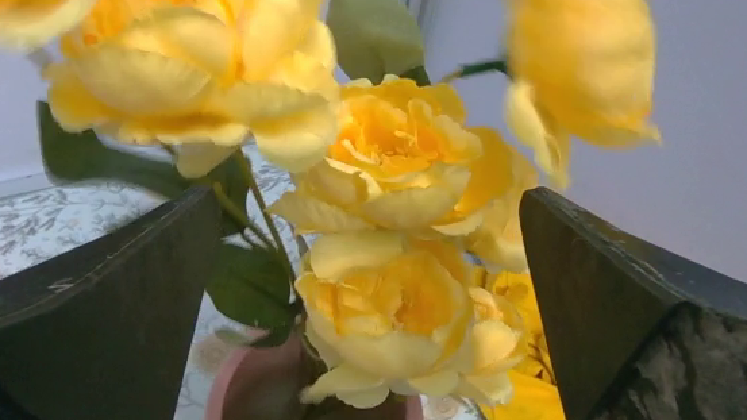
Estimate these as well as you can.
Query: From the tips of the fingers, how far is it to the vase at (x=253, y=412), in centimeters? Leave out the unit.
Result: 15.5
